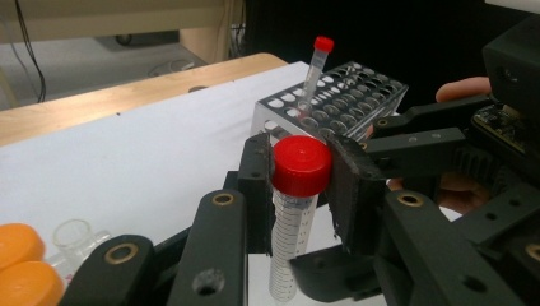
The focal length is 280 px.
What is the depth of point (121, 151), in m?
0.317
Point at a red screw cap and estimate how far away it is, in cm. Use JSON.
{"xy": [322, 41], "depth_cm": 32.3}
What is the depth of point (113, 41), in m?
2.091
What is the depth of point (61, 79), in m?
1.584
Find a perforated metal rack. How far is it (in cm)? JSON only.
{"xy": [358, 96], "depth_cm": 36.9}
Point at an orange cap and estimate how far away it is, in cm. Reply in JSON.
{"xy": [21, 244], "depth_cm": 10.6}
